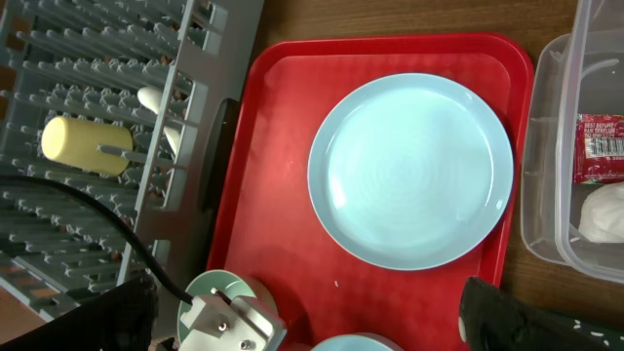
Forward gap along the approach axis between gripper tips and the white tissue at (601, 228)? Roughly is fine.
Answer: Around 11 cm forward.
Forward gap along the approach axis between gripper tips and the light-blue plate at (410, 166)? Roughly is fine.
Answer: Around 21 cm forward.
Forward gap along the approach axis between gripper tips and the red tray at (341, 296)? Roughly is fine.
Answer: Around 17 cm forward.
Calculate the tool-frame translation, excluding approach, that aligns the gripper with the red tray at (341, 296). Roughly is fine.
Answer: To center the red tray at (341, 296) on the tool axis, the gripper moves 3 cm right and 18 cm down.
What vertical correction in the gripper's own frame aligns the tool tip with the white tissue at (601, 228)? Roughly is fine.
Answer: For the arm to point straight at the white tissue at (601, 228), its up/down shift in the gripper's frame is 5 cm down.
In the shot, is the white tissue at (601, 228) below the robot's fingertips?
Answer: No.
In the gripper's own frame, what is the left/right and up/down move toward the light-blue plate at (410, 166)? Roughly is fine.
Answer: Move the gripper 10 cm right and 5 cm down.
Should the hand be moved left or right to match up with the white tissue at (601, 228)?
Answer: That's right.
